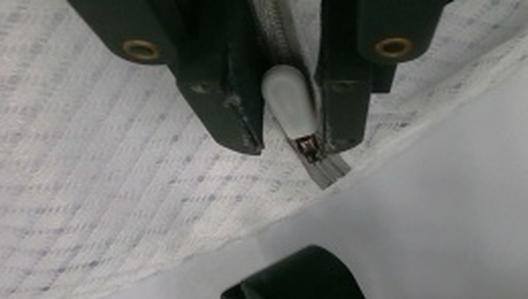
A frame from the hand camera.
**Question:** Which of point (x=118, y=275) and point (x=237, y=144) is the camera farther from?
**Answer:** Point (x=118, y=275) is the farther one.

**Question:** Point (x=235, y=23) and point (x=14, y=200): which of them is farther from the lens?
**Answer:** That's point (x=14, y=200).

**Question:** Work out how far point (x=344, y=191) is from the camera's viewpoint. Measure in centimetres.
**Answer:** Estimated at 13.6 cm.

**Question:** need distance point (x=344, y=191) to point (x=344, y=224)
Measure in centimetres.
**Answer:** They're about 1.3 cm apart.

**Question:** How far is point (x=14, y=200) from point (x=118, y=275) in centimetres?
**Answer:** 3.5 cm

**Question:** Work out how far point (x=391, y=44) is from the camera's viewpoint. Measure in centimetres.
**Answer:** I'd estimate 6.6 cm.

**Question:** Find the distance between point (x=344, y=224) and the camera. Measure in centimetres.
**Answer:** Looks like 14.1 cm.

